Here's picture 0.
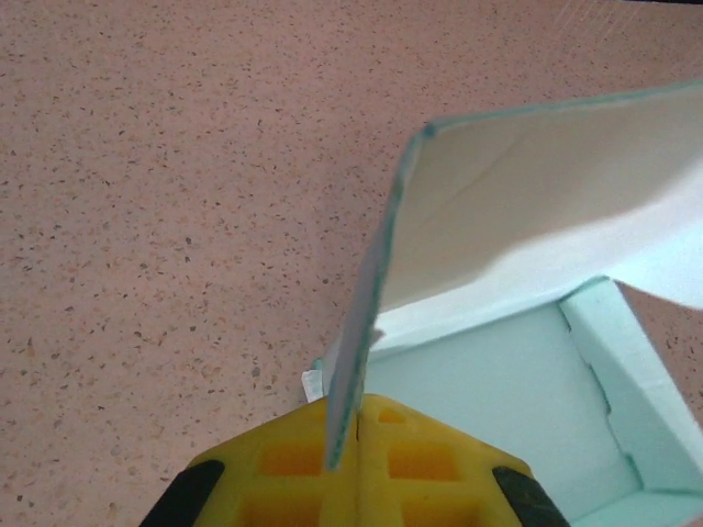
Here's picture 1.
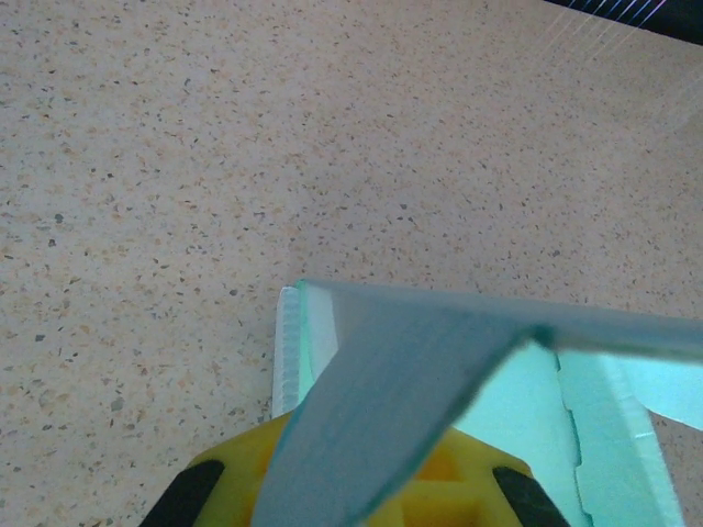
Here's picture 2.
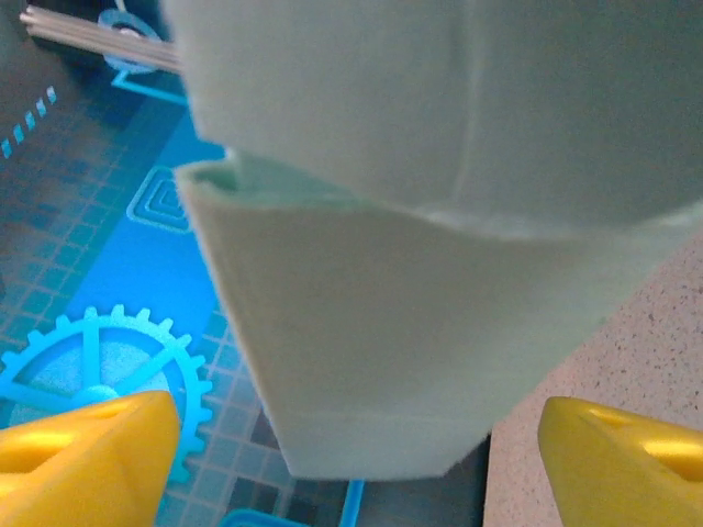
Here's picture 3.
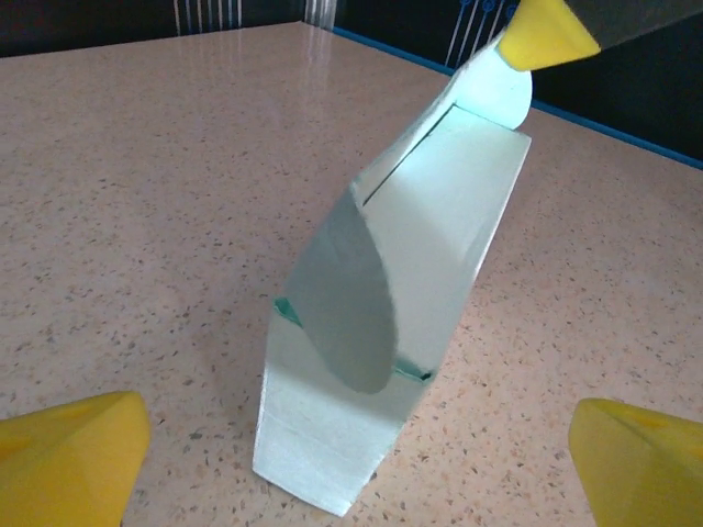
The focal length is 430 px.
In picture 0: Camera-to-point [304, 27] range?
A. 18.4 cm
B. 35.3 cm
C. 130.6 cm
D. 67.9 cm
B
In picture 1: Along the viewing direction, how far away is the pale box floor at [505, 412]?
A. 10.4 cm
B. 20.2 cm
B
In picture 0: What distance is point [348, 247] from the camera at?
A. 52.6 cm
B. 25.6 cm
B
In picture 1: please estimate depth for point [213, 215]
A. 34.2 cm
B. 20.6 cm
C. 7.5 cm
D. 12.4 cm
B
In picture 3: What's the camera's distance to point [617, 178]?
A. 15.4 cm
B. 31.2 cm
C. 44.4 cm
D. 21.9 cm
C
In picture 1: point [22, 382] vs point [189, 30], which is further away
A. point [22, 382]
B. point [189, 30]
B
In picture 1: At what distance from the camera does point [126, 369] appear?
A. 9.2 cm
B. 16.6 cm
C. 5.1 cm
B
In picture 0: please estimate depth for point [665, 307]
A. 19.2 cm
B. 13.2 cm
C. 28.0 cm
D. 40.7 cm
C
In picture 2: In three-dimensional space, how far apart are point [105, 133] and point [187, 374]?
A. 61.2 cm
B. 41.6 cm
B
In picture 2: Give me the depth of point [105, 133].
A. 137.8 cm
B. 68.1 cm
B
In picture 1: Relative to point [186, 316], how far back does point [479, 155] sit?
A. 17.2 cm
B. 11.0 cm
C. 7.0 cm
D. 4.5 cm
B
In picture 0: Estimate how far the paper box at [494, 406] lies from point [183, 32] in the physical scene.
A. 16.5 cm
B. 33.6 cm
B
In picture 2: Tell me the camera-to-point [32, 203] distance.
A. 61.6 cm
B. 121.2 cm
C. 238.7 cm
A
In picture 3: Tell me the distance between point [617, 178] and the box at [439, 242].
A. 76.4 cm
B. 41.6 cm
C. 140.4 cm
B
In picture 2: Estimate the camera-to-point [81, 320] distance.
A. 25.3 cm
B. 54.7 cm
B
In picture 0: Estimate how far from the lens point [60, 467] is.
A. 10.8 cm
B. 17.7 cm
B
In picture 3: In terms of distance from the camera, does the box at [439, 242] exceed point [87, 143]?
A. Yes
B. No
B
